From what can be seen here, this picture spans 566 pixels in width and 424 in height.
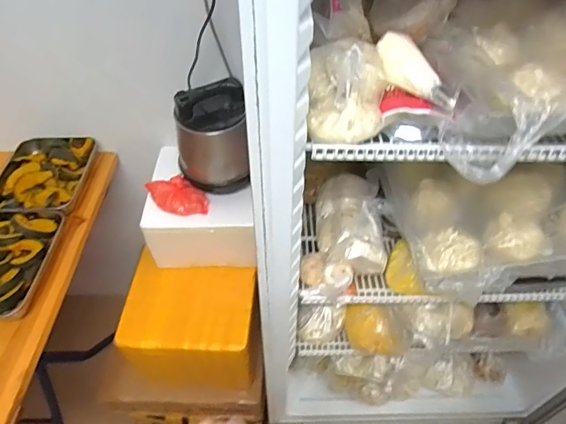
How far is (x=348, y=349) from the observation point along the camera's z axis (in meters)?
0.890

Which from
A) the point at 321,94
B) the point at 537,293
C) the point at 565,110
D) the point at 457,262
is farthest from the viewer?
the point at 537,293

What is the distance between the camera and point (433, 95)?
18.90 inches

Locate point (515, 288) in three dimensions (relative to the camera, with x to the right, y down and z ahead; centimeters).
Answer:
(38.9, 12.8, 70.2)

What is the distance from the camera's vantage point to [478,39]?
0.510m

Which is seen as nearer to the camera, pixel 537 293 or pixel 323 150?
pixel 323 150

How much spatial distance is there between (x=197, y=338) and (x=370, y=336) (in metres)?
0.387

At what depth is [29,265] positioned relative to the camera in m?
0.805

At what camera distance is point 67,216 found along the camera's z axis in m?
0.924

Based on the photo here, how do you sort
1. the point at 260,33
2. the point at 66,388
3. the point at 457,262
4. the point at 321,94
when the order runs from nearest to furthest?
the point at 260,33 → the point at 321,94 → the point at 457,262 → the point at 66,388

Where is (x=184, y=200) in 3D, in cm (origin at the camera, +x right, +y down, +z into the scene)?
(-22.2, -2.7, 94.1)

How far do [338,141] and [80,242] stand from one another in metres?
0.708

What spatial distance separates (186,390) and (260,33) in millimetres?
1164

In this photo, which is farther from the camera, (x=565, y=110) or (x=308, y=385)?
(x=308, y=385)

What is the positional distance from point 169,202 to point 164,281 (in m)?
0.212

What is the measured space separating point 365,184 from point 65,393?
104.9cm

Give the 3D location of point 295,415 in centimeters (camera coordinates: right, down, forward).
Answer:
(3.2, 50.3, 103.1)

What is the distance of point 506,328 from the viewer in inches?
31.36

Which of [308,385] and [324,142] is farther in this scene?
[308,385]

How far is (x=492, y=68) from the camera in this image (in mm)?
469

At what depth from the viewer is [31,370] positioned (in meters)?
0.740

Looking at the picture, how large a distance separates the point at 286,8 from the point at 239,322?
0.749 m

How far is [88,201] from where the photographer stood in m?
1.002
